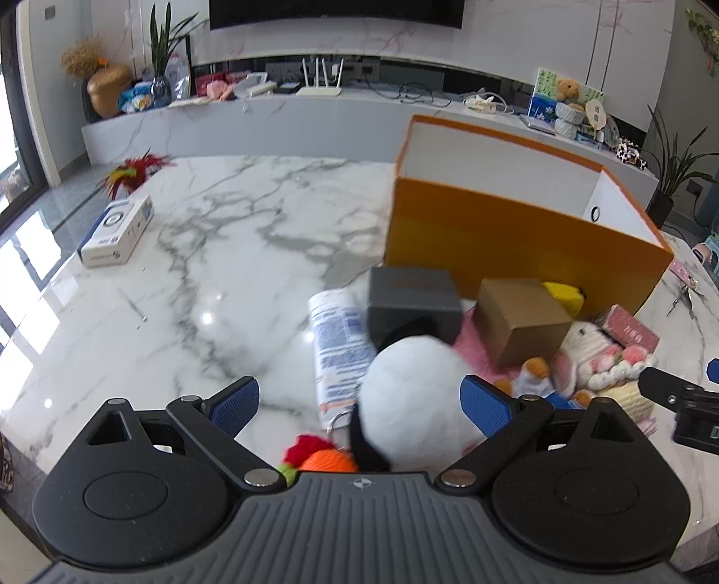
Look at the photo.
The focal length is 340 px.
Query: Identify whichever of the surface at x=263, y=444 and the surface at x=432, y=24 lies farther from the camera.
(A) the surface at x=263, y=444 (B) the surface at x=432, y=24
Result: (B) the surface at x=432, y=24
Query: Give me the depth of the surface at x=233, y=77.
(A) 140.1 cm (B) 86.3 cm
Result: (A) 140.1 cm
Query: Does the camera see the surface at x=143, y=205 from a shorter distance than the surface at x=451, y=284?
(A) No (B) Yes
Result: (A) No
